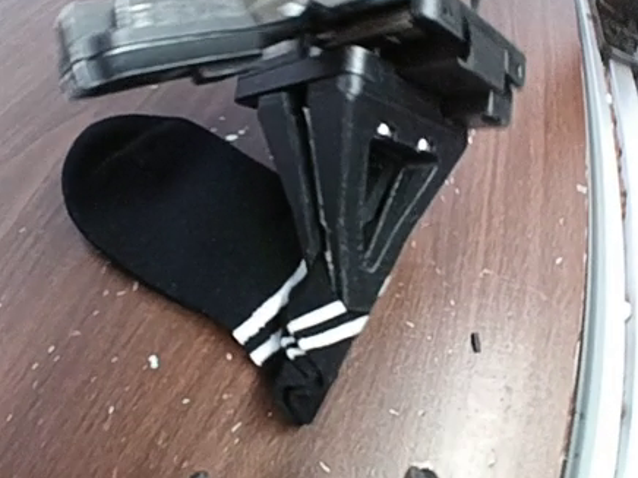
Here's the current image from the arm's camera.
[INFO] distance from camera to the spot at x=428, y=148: 17.0 cm
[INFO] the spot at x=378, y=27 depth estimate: 13.8 cm
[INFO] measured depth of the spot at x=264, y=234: 19.7 cm
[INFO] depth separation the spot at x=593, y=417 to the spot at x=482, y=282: 3.4 cm
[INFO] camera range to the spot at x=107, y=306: 17.9 cm
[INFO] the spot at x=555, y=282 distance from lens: 20.5 cm
